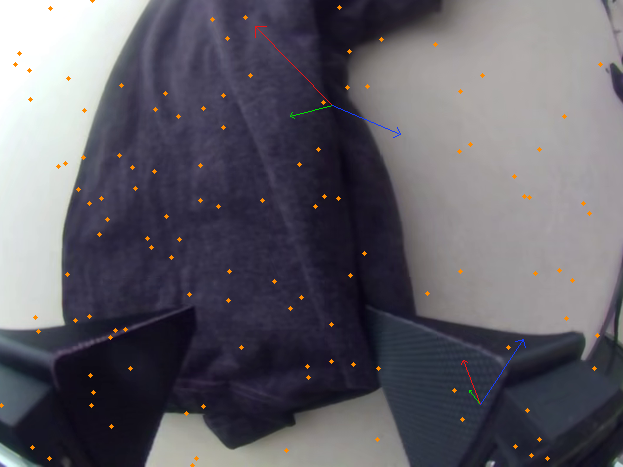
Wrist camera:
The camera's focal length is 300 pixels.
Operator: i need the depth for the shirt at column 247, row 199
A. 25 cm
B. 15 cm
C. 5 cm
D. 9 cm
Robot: B
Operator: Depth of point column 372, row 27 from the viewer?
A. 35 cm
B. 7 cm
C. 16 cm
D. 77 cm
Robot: C
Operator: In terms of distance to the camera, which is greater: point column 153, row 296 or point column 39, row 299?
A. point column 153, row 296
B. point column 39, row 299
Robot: B
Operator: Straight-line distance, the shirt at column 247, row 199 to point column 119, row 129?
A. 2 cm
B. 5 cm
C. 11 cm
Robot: C
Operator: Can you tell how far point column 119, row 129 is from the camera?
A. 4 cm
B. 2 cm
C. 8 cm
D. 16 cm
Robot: D
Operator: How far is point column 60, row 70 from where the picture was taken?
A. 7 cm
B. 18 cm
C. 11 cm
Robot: B
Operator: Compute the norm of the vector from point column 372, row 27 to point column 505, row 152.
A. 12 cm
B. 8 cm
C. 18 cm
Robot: A
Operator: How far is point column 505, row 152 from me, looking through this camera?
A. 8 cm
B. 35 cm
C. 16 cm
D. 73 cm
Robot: C
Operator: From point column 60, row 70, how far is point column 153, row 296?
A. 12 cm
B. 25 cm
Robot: B
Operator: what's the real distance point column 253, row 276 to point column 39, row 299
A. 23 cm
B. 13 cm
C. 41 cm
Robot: A
